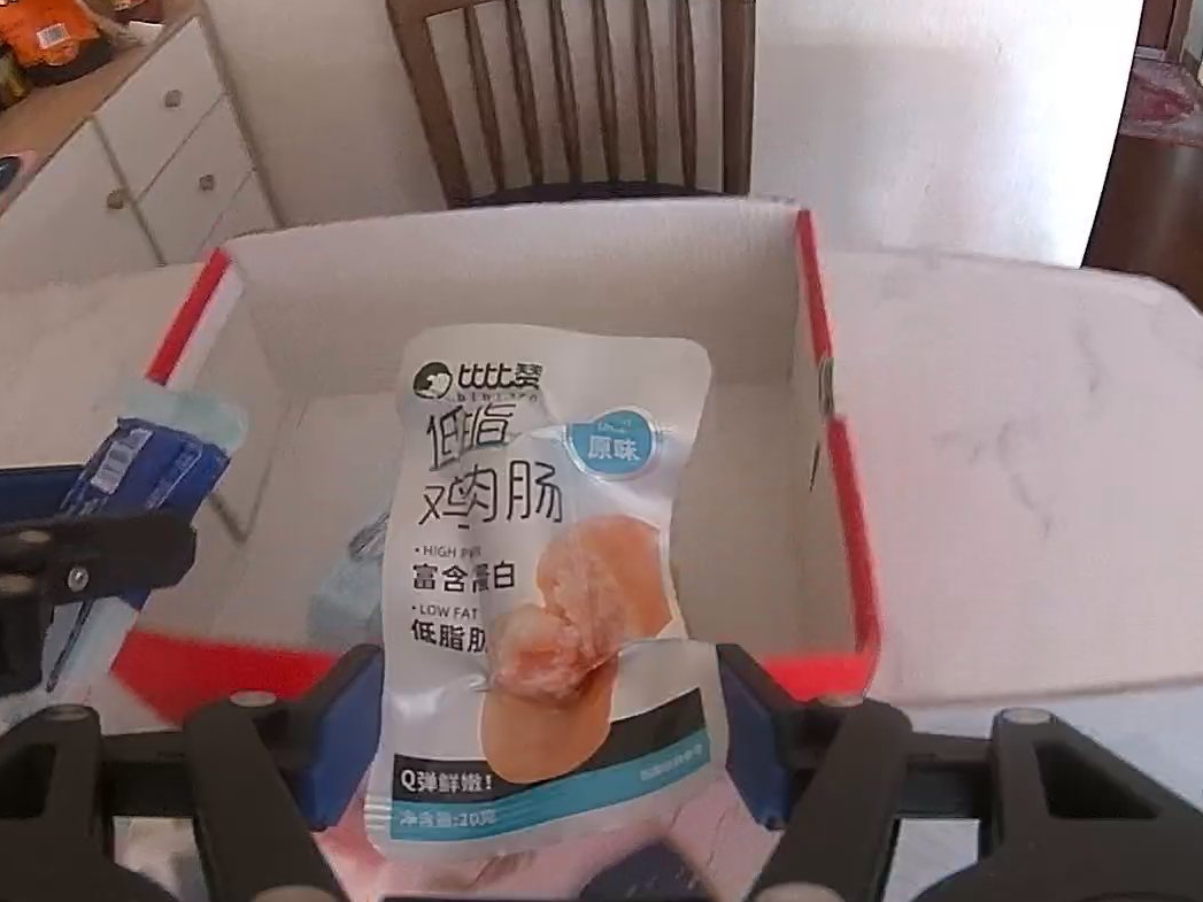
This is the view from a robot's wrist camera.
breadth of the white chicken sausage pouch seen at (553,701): 5.4 centimetres
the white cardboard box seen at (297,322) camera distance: 42.9 centimetres
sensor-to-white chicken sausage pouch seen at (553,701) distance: 14.2 centimetres
